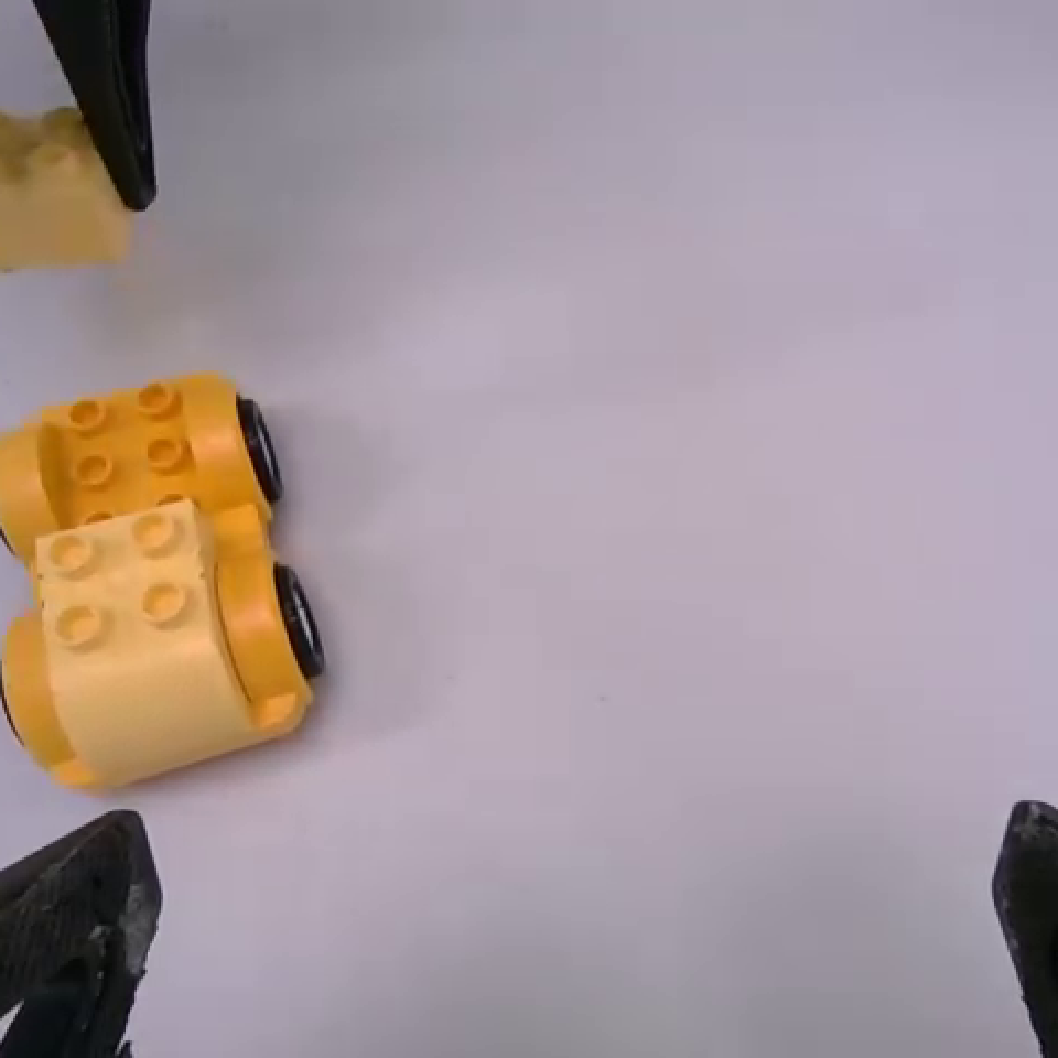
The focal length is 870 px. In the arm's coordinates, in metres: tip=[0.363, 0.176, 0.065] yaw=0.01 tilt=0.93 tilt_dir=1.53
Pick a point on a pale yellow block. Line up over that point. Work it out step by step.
Pale yellow block: pixel (142, 640)
Going straight down, the gripper lands at: (546, 920)
Gap right in the picture: about -0.081 m
Gap up in the picture: about 0.048 m
Picture right, in the arm's axes = (cos(yaw), sin(yaw)) = (cos(0.01), sin(0.01)) = (1.000, 0.010)
Picture up, in the arm's axes = (-sin(yaw), cos(yaw)) = (-0.010, 1.000)
Move = gap right * picture right + gap up * picture up = -0.081 * (1.000, 0.010) + 0.048 * (-0.010, 1.000) = (-0.081, 0.047) m
Target = tip + move = (0.363, 0.176) + (-0.081, 0.047) = (0.282, 0.223) m
Length of the move = sqrt((-0.081)^2 + 0.047^2) = 0.094 m
Lined up already (within 0.02 m)? 0.094 >= 0.02, so no
